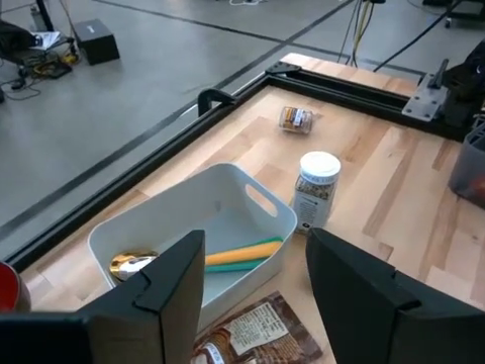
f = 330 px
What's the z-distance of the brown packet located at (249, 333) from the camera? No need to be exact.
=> 33 cm
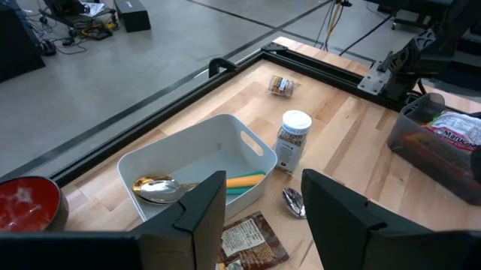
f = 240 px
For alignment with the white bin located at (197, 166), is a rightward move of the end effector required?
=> no
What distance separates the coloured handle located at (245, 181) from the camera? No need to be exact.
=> 37 cm
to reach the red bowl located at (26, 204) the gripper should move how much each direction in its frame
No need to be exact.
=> left 30 cm, down 14 cm, forward 17 cm
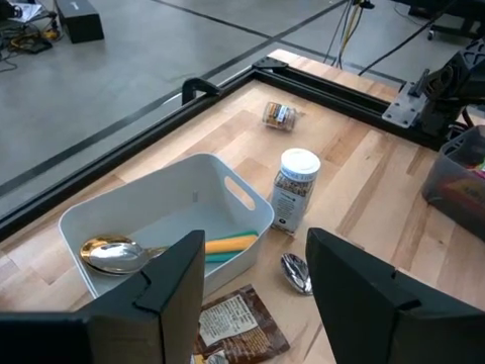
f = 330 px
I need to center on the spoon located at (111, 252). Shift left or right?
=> left
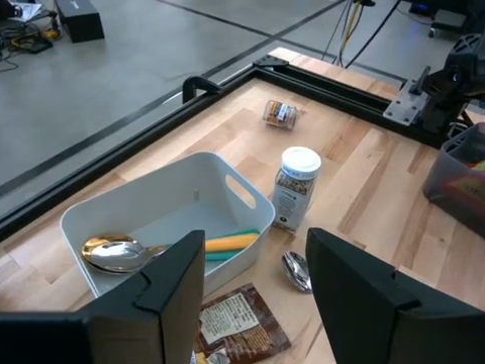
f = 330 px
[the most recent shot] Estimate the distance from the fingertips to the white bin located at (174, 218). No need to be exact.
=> 33 cm
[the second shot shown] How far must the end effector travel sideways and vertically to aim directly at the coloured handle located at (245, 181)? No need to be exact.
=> left 1 cm, down 14 cm
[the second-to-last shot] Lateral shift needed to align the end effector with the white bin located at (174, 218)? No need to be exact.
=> left 8 cm
